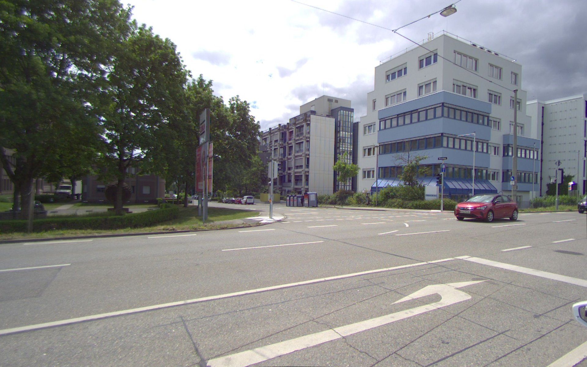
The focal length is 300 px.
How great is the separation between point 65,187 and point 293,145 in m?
43.2

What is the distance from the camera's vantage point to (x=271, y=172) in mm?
17257

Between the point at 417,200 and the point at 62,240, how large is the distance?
90.4ft

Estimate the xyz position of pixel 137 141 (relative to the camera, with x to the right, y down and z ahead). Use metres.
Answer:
(-9.86, -2.65, 18.75)

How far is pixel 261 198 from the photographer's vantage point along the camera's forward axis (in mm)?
66493

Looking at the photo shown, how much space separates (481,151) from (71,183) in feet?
204

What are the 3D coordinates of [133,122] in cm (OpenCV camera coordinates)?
(-993, -373, 1845)

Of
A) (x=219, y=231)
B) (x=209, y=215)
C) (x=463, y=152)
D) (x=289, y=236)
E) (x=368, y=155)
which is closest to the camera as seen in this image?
(x=289, y=236)

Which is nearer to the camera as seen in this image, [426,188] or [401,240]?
[401,240]

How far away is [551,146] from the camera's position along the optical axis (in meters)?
58.8

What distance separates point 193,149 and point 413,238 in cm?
2024

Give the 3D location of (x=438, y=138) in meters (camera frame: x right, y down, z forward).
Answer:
(18.03, -5.78, 38.07)

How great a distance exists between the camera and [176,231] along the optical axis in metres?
10.6

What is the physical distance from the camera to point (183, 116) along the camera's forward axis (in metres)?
23.5

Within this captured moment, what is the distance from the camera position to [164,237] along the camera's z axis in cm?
933

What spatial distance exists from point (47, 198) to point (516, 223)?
2087 inches

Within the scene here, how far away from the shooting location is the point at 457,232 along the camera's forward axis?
10723 mm

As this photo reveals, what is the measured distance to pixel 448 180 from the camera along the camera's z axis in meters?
37.7

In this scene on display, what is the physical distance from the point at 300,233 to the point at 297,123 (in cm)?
5891

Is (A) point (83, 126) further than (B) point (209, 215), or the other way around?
(B) point (209, 215)

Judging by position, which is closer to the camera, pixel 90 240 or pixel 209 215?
pixel 90 240

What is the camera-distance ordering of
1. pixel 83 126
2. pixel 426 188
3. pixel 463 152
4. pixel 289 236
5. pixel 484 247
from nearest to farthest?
1. pixel 484 247
2. pixel 289 236
3. pixel 83 126
4. pixel 426 188
5. pixel 463 152

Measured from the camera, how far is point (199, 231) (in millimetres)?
10633
